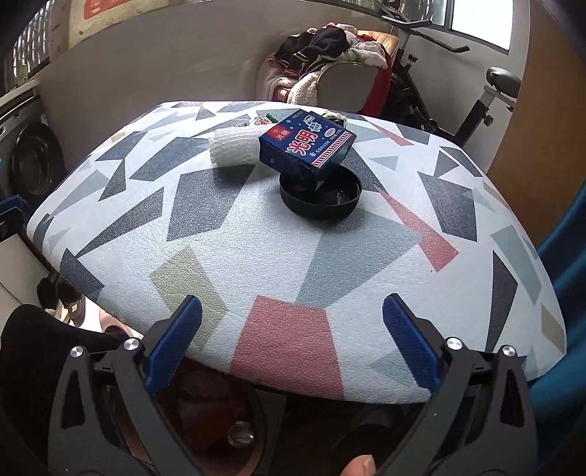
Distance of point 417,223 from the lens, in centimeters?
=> 23.8 cm.
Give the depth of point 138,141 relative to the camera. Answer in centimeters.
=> 38.1 cm.
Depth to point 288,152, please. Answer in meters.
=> 0.222 m.
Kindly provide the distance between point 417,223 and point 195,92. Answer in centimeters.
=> 130.4 cm.
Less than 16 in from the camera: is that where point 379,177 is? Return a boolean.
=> True
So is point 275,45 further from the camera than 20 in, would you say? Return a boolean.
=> True
